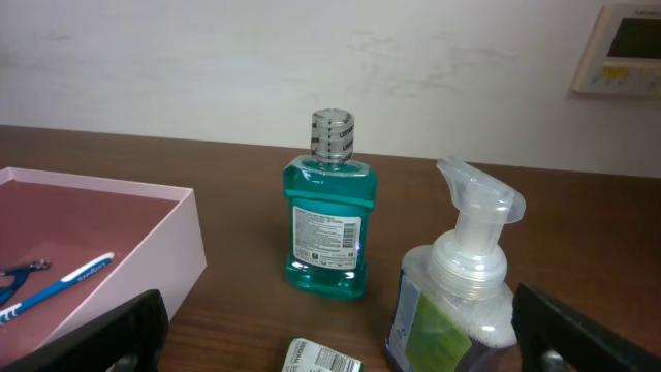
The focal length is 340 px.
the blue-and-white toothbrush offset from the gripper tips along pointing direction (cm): 19.9
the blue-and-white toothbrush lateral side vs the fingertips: left
